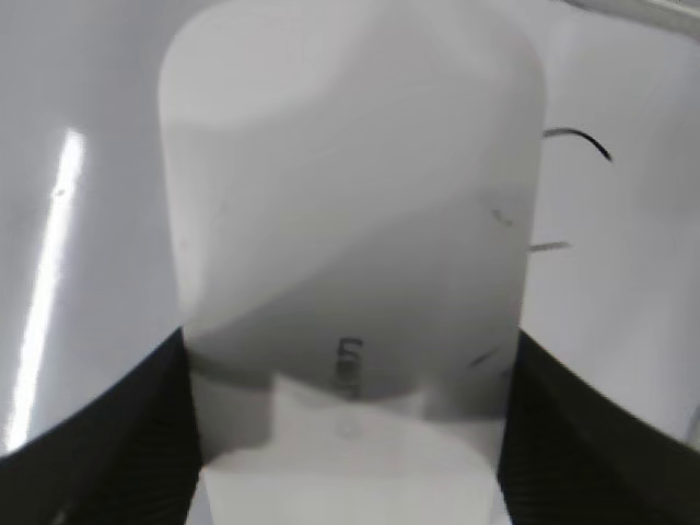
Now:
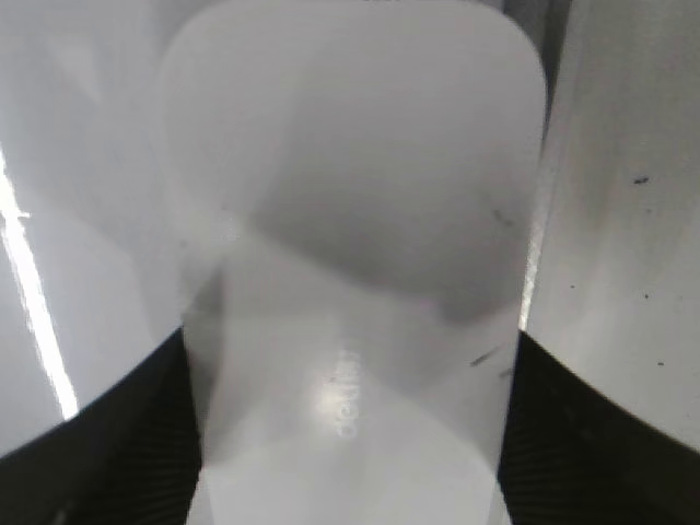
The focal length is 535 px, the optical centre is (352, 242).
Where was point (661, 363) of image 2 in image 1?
out of view
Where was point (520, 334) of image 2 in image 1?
on the gripper
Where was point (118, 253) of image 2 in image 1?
hidden
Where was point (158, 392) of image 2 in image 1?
on the gripper
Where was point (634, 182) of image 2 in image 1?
out of view
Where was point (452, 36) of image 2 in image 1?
out of view
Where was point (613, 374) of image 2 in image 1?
out of view
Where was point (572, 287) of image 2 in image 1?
out of view
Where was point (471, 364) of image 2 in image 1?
moved
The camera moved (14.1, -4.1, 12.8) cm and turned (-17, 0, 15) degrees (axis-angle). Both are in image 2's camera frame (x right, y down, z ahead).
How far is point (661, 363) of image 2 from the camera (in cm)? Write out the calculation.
Match in image 1: out of view, so can't triangulate
Estimated depth ≈ 16.3 cm
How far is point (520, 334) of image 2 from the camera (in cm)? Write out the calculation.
Match in image 1: it moves with the camera, so can't triangulate
Estimated depth ≈ 10.5 cm
